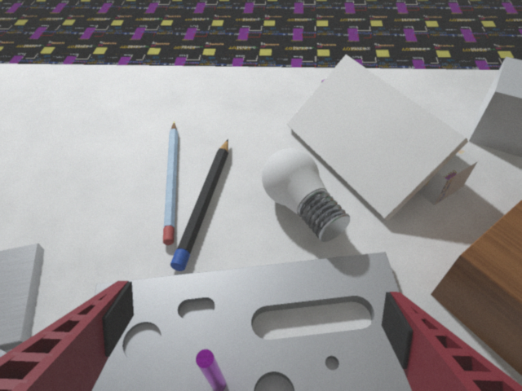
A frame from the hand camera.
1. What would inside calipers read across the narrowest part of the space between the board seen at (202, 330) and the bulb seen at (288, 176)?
Around 1.1 centimeters
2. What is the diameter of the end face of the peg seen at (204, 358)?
Around 0.8 centimeters
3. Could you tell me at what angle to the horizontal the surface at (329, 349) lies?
Around 0°
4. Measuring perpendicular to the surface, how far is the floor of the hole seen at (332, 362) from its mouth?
Around 0.5 centimeters
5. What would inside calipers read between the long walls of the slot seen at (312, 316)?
Around 2.0 centimeters
